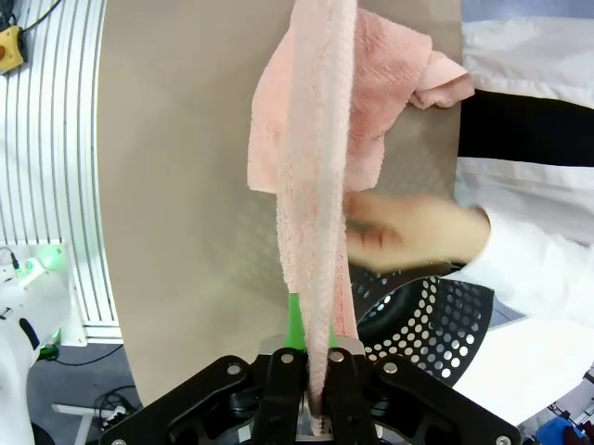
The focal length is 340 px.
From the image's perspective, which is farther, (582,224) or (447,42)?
(447,42)

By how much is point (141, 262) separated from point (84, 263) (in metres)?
0.22

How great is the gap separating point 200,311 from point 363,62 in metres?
0.46

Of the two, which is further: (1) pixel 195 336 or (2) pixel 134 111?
(1) pixel 195 336

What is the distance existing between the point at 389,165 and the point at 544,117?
264mm

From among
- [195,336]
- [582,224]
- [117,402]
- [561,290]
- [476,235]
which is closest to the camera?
[476,235]

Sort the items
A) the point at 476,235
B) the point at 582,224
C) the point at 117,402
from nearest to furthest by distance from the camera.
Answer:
the point at 476,235 → the point at 582,224 → the point at 117,402

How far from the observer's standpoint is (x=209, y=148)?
0.45 meters

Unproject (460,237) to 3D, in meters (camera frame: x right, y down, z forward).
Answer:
(0.141, 0.007, 0.267)

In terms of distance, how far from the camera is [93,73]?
487mm

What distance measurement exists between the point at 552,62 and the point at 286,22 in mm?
395

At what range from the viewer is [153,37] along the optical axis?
38.6 cm

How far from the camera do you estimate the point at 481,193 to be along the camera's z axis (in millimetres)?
524

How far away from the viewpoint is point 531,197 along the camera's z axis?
422mm

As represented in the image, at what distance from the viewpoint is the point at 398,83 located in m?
0.45

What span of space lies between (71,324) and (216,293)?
388mm

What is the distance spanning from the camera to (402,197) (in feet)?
1.79

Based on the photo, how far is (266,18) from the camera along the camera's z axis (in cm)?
41.6

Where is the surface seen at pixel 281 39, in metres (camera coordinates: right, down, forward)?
(-0.024, -0.274, 0.429)

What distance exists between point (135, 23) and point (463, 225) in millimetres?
485

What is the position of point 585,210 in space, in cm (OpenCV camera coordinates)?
(38.7, -2.5, 33.2)

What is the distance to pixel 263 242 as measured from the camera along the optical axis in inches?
20.12

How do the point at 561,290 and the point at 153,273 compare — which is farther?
the point at 153,273
